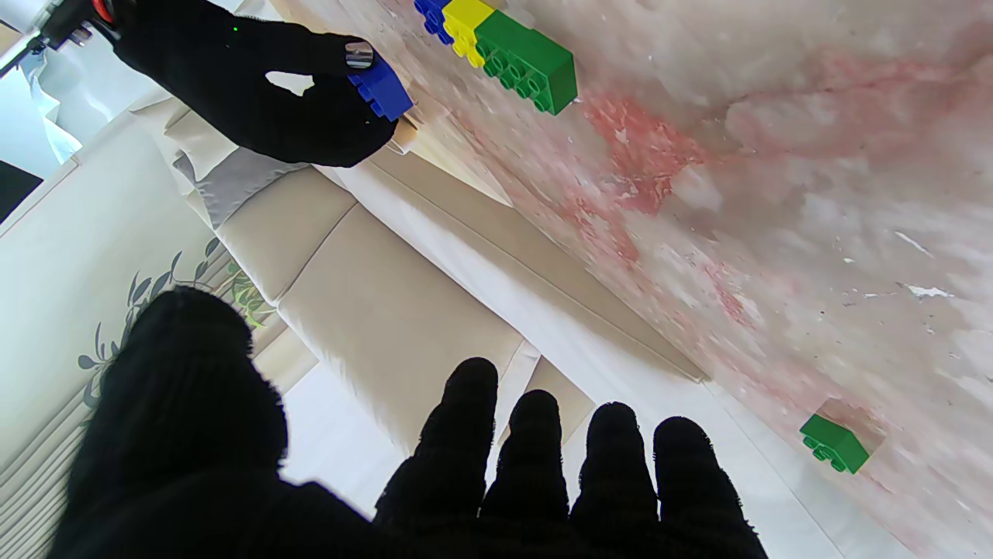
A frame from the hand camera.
From the camera's angle, does the small green block at <832, 441> head right if it's pushed at the yellow brick at <460, 24>?
[A] no [B] yes
[A] no
Which of the two gets the smaller horizontal pixel coordinate, the green brick at <532, 67> or the small green block at <832, 441>?
[A] the green brick [B] the small green block
[A] the green brick
If detections are sorted by top-left-origin y in descending order, which comes first, the yellow brick at <460, 24> or the small green block at <832, 441>?
[A] the small green block [B] the yellow brick
[A] the small green block
If the blue brick at <377, 82> started tipping sideways toward the green brick at <532, 67>, which side of the blue brick at <377, 82>, left or right as the camera sees it, would need a brace?
[A] right [B] left
[A] right
